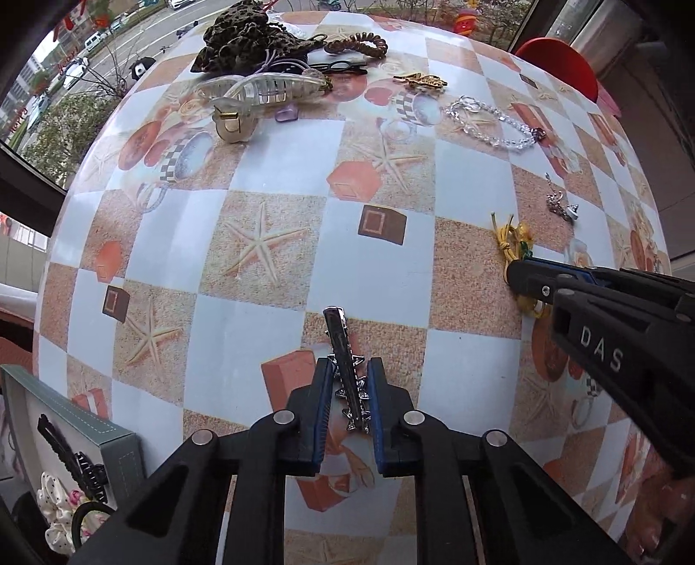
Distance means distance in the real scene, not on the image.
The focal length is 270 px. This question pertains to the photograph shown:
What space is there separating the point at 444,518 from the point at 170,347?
0.469ft

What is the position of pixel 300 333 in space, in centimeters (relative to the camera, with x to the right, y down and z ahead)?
(-2.4, 1.7, 12.5)

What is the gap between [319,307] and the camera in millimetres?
127

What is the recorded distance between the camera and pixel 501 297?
133mm

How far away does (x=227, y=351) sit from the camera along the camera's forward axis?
121 millimetres

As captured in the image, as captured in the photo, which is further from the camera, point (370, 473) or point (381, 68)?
point (381, 68)

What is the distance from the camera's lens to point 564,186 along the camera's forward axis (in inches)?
6.01

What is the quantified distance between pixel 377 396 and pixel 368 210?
0.306 ft

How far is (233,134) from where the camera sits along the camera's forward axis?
137 millimetres

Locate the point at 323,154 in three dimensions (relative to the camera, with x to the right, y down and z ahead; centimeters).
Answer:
(-1.6, -8.4, 14.2)

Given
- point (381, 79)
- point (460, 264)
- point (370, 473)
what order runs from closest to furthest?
point (370, 473), point (460, 264), point (381, 79)

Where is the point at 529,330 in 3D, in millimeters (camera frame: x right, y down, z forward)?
(105, 20, 131)

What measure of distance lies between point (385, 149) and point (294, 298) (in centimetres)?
10.4

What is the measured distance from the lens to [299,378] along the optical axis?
0.121m

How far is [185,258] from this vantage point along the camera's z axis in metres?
0.127

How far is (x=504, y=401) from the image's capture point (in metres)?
0.123

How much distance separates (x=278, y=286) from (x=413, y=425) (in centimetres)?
8.9

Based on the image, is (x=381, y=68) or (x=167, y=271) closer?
(x=167, y=271)

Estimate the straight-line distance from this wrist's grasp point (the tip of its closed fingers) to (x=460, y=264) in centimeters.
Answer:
7.9

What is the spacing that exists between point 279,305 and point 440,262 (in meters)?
0.085

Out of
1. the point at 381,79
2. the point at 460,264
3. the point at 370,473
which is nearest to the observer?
the point at 370,473

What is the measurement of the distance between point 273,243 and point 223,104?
102 mm

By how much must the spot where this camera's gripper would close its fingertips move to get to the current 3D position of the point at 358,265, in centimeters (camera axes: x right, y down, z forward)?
(0.4, -5.0, 0.1)

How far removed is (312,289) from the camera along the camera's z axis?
5.06 inches

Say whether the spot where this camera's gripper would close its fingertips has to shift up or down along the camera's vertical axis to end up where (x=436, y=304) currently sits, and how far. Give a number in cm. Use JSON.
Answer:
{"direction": "up", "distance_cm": 3.1}

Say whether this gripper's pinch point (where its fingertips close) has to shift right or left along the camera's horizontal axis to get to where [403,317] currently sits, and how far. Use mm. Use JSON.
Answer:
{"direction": "right", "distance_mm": 26}

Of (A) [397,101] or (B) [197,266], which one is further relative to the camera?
(A) [397,101]
